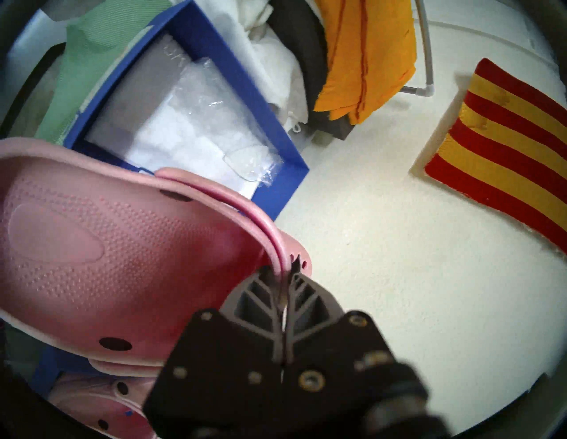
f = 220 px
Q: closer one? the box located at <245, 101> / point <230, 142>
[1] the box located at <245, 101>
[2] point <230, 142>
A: [1] the box located at <245, 101>
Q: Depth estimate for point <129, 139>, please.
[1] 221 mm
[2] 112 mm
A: [1] 221 mm
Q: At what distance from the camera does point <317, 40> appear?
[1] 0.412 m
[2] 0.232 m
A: [2] 0.232 m
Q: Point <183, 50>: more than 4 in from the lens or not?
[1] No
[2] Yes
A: [2] Yes
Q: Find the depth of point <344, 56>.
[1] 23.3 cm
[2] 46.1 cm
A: [1] 23.3 cm
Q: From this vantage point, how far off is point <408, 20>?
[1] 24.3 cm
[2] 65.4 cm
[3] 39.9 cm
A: [1] 24.3 cm
